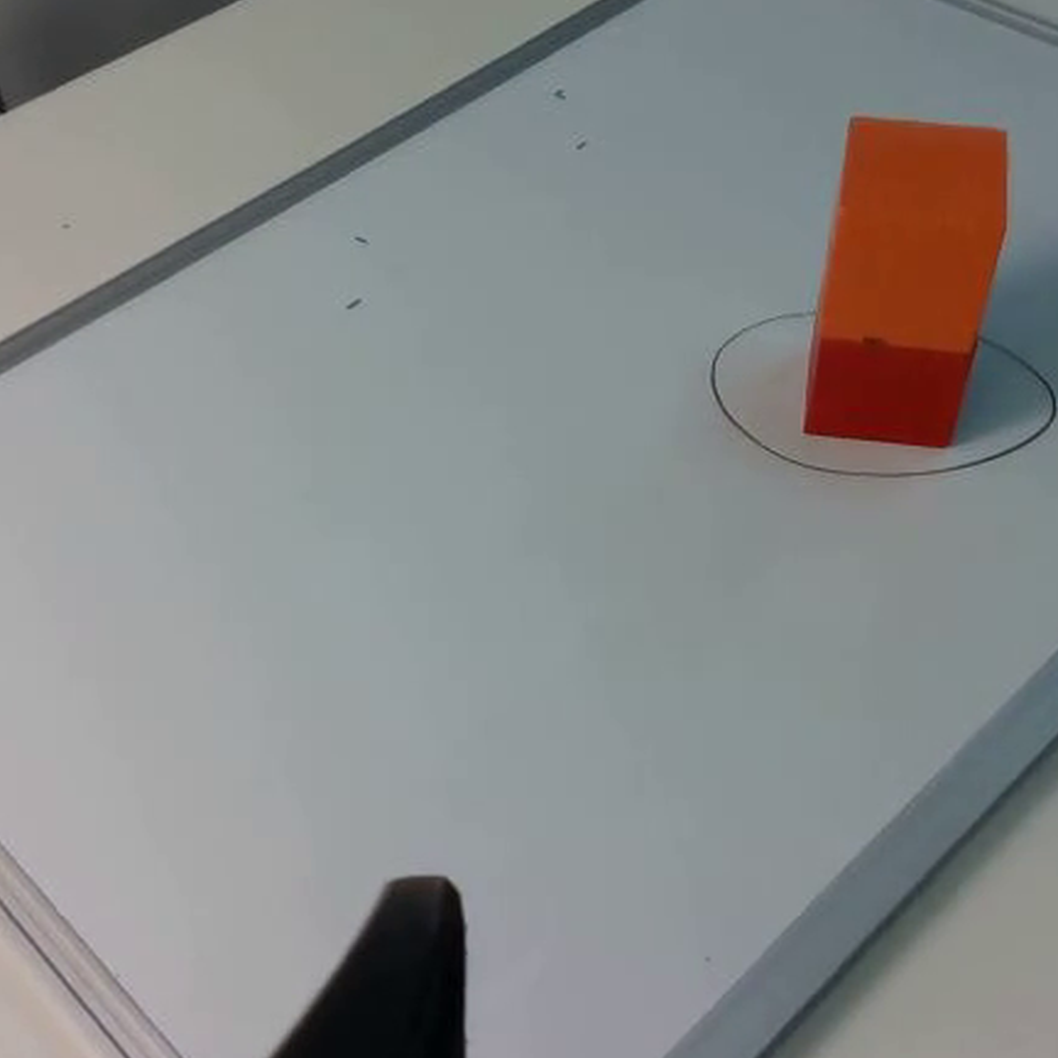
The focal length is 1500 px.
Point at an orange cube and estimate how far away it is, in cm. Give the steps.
Location: (922, 199)
Edges: (882, 440), (936, 126)
Apparent size = √((936 − 882)² + (440 − 126)²) = 319 px
Actual size ≈ 10.7 cm
Distance = focal length × actual size / apparent size = 1500 × 10.7 / 319 = 50.3 cm
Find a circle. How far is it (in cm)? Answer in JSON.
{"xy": [762, 363], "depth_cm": 56.2}
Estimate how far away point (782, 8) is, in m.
0.730
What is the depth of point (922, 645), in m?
0.473
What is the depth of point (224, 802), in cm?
45.0
